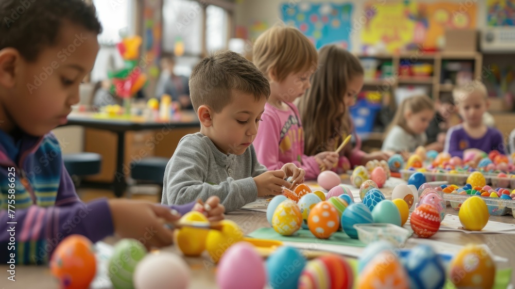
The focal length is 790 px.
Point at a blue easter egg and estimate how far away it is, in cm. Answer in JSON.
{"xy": [373, 253], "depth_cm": 103.4}
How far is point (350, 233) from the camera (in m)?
1.28
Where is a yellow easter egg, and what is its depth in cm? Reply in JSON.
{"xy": [191, 235], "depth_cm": 114.9}
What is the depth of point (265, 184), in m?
1.58
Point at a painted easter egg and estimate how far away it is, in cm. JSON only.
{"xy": [323, 220], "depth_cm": 127.7}
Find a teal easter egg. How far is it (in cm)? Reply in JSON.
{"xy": [355, 218], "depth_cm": 128.3}
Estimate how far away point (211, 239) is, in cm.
114.4
